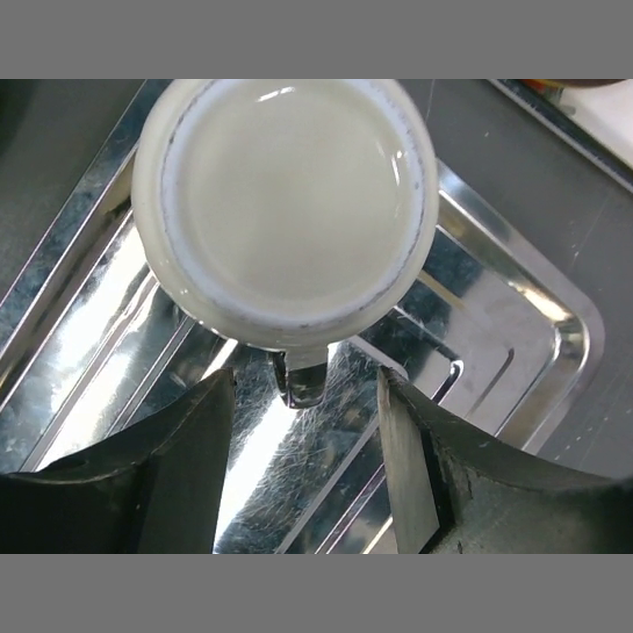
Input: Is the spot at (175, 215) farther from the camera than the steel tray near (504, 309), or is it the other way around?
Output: the steel tray near (504, 309)
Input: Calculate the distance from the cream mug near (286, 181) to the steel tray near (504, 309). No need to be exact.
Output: approx. 16 centimeters
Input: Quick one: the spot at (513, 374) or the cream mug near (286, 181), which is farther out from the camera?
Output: the spot at (513, 374)
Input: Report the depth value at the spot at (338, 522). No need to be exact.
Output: approx. 24 centimeters
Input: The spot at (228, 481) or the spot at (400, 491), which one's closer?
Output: the spot at (400, 491)
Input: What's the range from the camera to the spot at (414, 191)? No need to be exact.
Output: approx. 13 centimeters
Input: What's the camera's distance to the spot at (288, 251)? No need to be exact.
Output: approx. 12 centimeters
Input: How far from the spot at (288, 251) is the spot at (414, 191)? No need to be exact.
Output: approx. 4 centimeters
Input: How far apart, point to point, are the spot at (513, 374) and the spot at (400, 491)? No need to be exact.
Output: approx. 16 centimeters
